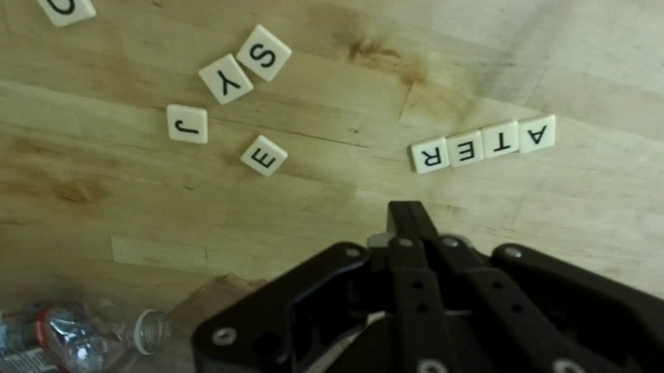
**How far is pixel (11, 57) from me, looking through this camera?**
The camera sees pixel (11, 57) at a depth of 17.4cm.

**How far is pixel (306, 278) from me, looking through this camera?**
The camera sees pixel (306, 278) at a depth of 10.6cm.

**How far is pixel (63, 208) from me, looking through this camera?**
The camera sees pixel (63, 208) at a depth of 22.6cm.

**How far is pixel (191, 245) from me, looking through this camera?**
The camera sees pixel (191, 245) at a depth of 24.7cm.

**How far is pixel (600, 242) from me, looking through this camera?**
The camera sees pixel (600, 242) at a depth of 26.0cm.

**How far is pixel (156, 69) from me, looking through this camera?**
The camera sees pixel (156, 69) at a depth of 18.0cm.

